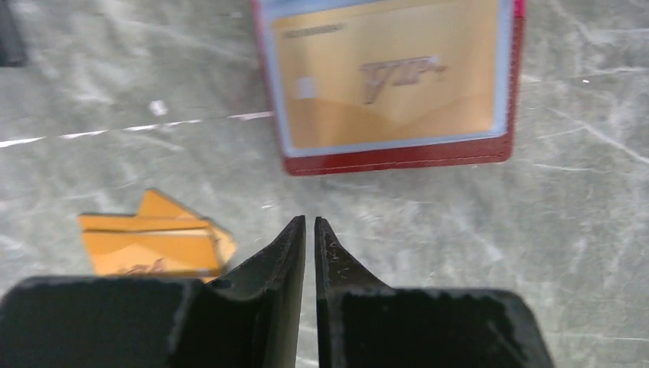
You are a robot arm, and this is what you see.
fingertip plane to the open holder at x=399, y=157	2.4cm
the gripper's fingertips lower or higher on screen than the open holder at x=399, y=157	lower
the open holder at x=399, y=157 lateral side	right
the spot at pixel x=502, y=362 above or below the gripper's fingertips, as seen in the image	below
